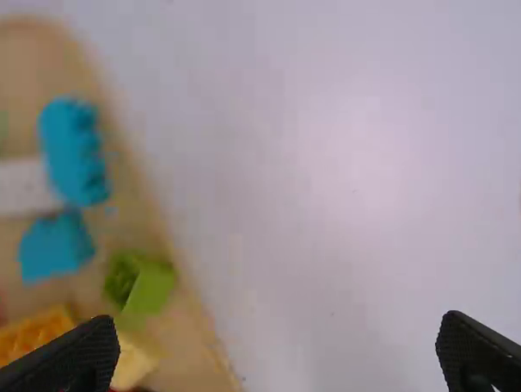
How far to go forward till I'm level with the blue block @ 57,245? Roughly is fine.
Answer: 10 cm.
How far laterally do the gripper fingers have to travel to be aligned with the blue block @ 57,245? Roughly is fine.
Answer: Left by 14 cm.
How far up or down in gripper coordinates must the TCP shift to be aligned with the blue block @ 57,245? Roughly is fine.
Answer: Down by 4 cm.
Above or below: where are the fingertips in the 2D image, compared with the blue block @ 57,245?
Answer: Below.
